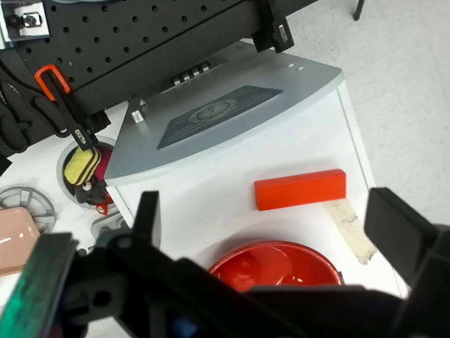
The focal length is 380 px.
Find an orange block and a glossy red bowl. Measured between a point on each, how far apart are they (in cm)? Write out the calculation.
Orange block: pixel (312, 187), depth ≈ 38.9 cm
Glossy red bowl: pixel (267, 263), depth ≈ 41.5 cm
Difference across the image ≈ 9.5 cm
Depth difference = 41.5 − 38.9 = 2.6 cm
Distance = √(difference across the image² + depth difference²) = √(9.5² + 2.6²) = 9.8 cm
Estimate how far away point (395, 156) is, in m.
1.329
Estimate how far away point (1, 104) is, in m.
0.468
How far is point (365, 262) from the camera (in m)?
0.441
